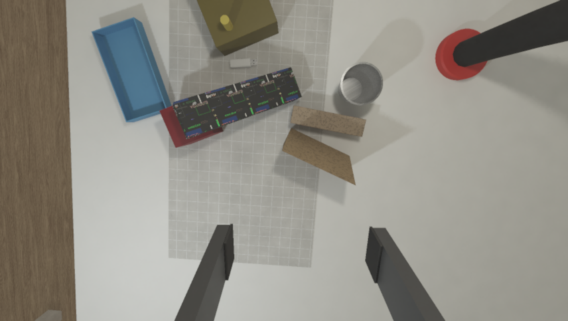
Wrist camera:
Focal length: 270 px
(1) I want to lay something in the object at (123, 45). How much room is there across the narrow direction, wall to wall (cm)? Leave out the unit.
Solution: 8.0
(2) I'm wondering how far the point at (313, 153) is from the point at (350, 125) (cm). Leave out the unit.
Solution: 9.4
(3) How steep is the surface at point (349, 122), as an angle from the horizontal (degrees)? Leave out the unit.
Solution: 0
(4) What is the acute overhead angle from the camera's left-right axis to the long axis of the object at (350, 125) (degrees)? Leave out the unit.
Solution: 11
